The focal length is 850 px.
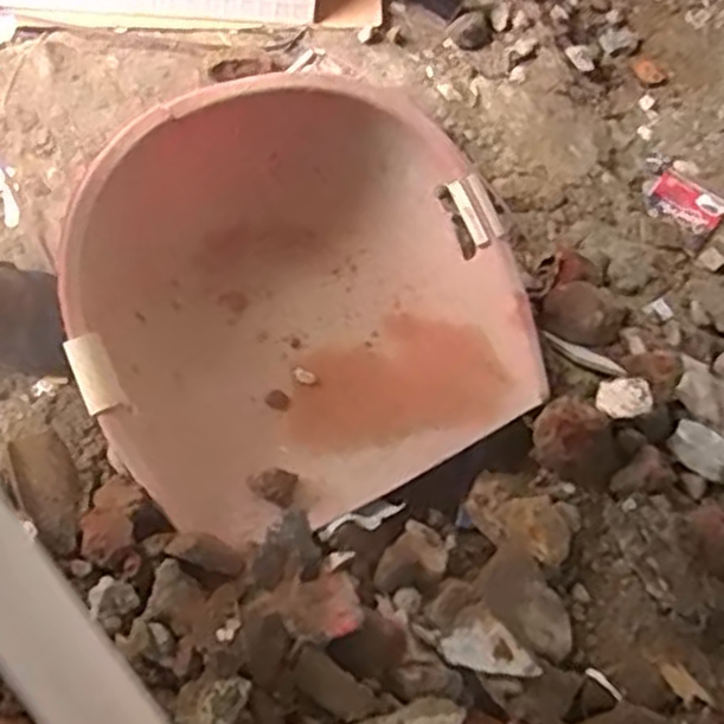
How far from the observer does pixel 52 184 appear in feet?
3.105

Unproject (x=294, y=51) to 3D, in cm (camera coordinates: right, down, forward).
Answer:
(-9.0, -41.9, 110.5)

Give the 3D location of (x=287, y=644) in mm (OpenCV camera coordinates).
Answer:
(-62, 225, 714)

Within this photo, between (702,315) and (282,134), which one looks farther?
(702,315)

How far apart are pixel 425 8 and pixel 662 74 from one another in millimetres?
365

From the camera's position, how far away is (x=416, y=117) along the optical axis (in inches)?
33.40

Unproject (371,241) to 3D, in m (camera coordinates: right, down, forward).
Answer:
(0.010, -0.132, 0.914)

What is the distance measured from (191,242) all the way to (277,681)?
43.1cm

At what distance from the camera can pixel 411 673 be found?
72.8 centimetres

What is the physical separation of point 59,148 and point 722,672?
2.845 ft

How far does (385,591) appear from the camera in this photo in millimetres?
775

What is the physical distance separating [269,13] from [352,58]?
0.133 m

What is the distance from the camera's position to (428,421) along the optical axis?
0.855 m

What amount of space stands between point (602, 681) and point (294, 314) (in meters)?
0.432

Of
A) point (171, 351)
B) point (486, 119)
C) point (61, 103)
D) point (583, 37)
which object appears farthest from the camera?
point (583, 37)

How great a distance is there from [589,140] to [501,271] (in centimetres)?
36.8

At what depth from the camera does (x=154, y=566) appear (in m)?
0.696

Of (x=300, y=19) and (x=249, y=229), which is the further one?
(x=300, y=19)

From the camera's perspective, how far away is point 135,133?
0.759m

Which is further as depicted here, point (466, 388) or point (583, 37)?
point (583, 37)

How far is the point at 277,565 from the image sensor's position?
737 mm

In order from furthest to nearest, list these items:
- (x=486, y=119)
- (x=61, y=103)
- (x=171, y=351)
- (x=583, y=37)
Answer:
1. (x=583, y=37)
2. (x=486, y=119)
3. (x=61, y=103)
4. (x=171, y=351)

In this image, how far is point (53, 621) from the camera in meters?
0.400
